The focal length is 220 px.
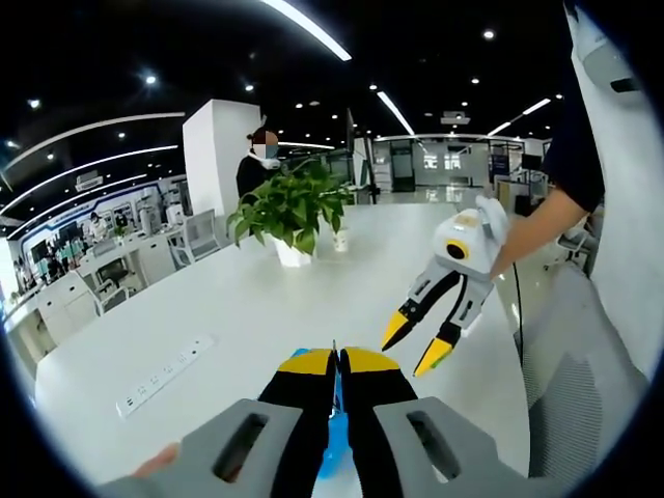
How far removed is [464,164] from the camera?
4860mm

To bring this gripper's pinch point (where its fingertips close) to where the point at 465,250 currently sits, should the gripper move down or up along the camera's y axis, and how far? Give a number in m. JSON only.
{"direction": "up", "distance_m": 0.058}

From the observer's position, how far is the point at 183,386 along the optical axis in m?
0.26

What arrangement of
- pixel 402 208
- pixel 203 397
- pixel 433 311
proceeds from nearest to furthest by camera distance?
pixel 203 397 → pixel 433 311 → pixel 402 208

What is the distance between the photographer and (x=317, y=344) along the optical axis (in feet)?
1.24

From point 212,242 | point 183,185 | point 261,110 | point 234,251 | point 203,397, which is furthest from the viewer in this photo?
point 183,185

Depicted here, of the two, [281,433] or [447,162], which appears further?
[447,162]

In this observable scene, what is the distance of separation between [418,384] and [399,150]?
19.102 ft

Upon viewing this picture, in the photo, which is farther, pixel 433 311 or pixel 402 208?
pixel 402 208

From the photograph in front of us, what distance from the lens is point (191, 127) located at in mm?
2619

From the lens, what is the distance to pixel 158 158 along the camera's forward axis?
3.75 m

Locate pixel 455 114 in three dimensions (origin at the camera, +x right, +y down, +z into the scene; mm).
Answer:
(2967, -3374, 4099)

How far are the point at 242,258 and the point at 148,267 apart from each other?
74.47 inches

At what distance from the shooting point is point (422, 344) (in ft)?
1.11

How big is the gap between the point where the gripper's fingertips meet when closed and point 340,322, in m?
0.33

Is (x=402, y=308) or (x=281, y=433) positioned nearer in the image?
(x=281, y=433)

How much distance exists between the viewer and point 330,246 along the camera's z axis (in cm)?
90.8

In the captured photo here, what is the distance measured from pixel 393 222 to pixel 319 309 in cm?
81.8

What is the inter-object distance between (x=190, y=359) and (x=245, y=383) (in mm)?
153

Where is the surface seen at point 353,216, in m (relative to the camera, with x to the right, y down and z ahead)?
(0.110, -0.225, 1.444)

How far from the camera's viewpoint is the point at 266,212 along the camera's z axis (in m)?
0.64

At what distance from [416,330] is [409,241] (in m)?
0.54

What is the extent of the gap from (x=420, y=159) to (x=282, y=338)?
235.70 inches

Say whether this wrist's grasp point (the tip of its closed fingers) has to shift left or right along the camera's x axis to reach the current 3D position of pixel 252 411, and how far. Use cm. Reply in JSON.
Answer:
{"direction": "left", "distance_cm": 2.9}

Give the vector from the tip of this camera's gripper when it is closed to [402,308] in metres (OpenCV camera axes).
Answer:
(0.076, 0.012, 0.136)

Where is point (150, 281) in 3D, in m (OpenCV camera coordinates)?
(-2.076, 0.352, 1.782)

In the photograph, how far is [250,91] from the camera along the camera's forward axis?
2.68 m
